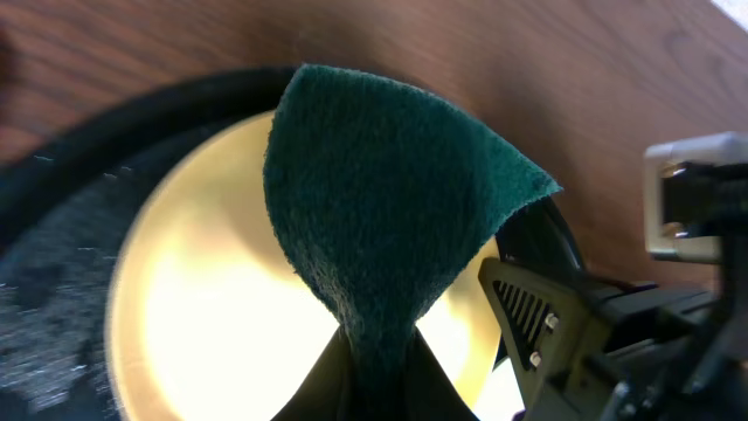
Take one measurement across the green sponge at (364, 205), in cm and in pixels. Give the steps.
Actual span ~ 4.8 cm
Edge pixels: (273, 128), (452, 279)
Apparent span = sqrt((452 - 273)**2 + (279 - 128)**2) = 234 px
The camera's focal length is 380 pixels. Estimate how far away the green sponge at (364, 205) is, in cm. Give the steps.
Distance = focal length * actual span / apparent span = 380 * 4.8 / 234 = 7.8 cm
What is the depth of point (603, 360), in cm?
11.9
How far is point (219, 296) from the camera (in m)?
0.17
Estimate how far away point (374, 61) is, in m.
0.22
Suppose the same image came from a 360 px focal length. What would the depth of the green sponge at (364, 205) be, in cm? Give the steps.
Distance = focal length * actual span / apparent span = 360 * 4.8 / 234 = 7.4 cm
